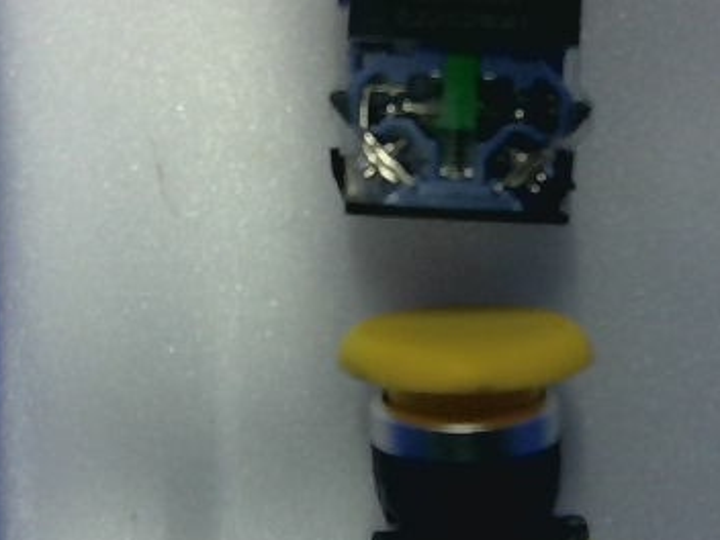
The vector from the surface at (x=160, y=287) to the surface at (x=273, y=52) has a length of 4.4 centimeters.
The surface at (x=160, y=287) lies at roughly 16.4 centimeters from the camera.
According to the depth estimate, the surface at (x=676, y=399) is 16.5 centimeters from the camera.
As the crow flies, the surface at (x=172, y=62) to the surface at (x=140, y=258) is 3.4 centimeters.
